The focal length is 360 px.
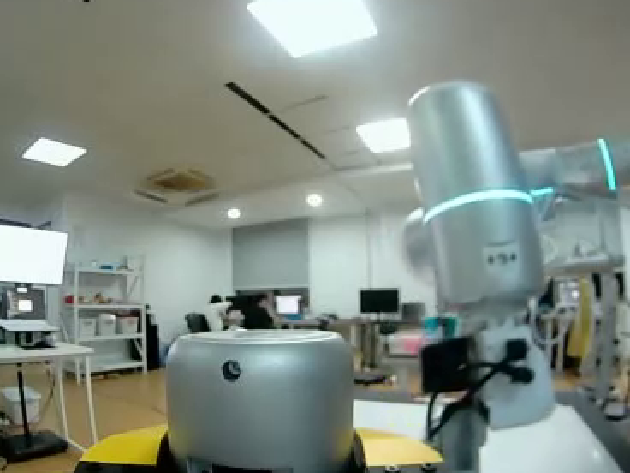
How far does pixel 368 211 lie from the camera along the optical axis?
19.051 feet

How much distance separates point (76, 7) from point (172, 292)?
4.698m

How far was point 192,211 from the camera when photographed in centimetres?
552.2

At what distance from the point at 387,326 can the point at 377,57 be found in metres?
3.805

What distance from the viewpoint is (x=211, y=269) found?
20.162 feet

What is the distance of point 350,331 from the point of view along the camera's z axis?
206.31 inches

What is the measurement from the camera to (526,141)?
3455 mm

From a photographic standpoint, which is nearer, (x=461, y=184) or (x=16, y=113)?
(x=461, y=184)

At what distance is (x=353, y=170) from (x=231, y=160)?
1460mm

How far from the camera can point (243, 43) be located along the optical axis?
2.157 meters

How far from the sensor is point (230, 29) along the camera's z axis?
199.7cm

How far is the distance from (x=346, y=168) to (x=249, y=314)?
2.843 m

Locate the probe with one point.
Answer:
[261,400]

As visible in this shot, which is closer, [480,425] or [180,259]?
[480,425]

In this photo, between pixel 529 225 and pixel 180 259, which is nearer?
pixel 529 225

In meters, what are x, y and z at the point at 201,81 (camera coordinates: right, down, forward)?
(-0.830, -1.209, 2.507)

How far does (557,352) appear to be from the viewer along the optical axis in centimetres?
414.0

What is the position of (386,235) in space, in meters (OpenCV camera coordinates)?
(1.121, -0.024, 5.658)
